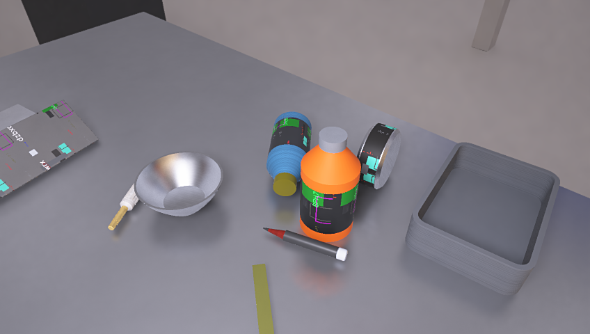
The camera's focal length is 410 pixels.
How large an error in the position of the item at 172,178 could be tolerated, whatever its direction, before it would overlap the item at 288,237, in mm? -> 72
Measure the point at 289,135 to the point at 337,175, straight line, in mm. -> 148
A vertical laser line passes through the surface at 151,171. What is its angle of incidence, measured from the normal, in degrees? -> 62
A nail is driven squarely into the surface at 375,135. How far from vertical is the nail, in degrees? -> 16
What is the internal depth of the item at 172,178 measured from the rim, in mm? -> 38
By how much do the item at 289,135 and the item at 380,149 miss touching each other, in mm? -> 61
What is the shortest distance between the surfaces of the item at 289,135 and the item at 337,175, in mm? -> 14
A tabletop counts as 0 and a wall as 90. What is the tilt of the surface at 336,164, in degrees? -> 52
